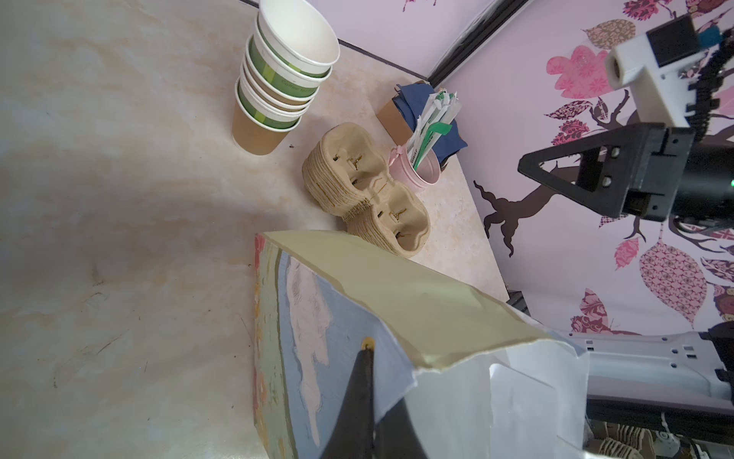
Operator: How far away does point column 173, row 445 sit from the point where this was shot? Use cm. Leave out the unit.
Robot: 25
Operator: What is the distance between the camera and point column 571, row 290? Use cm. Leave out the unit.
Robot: 69
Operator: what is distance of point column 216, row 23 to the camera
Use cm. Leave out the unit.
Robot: 44
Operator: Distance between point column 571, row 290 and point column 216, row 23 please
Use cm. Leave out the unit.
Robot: 98
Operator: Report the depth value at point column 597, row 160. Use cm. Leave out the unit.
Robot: 23
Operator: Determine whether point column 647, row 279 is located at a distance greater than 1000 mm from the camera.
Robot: no
